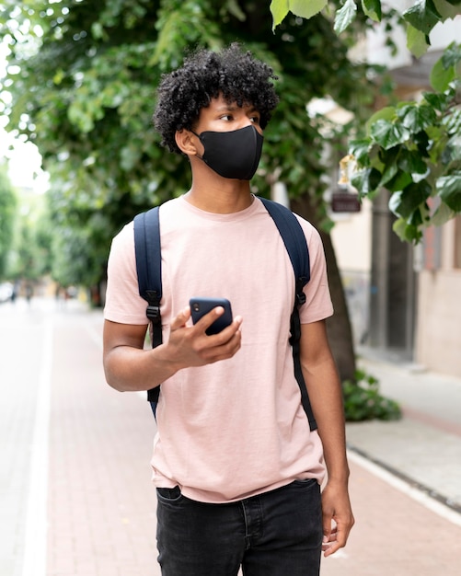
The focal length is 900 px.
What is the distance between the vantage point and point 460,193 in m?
3.81

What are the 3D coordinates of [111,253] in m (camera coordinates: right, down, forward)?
(-0.31, -0.09, 2.33)

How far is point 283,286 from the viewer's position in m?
2.31

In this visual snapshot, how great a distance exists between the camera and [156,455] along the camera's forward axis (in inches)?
92.3

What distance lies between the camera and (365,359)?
1648 centimetres

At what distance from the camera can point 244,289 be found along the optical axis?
7.41ft

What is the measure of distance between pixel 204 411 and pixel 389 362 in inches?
545

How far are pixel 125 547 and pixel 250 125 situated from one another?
157 inches

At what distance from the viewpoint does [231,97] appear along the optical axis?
2346 millimetres

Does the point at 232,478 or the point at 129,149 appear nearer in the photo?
the point at 232,478

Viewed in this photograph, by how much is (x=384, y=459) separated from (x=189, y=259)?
20.6ft

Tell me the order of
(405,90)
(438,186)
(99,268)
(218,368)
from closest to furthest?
1. (218,368)
2. (438,186)
3. (405,90)
4. (99,268)

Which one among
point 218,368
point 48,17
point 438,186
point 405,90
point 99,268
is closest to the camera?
point 218,368

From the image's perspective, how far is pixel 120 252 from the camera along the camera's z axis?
229cm

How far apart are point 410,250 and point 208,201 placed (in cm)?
1476

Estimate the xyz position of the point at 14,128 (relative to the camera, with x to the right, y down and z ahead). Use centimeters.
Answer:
(-224, -165, 935)

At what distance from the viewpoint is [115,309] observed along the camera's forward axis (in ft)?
7.53

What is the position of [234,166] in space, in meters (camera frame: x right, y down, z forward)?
(0.01, -0.31, 2.33)

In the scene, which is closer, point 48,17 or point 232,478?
point 232,478

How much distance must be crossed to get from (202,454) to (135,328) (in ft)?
1.18

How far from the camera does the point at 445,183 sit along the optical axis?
151 inches

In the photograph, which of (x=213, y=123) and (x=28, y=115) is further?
(x=28, y=115)

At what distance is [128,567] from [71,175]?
6.79 meters
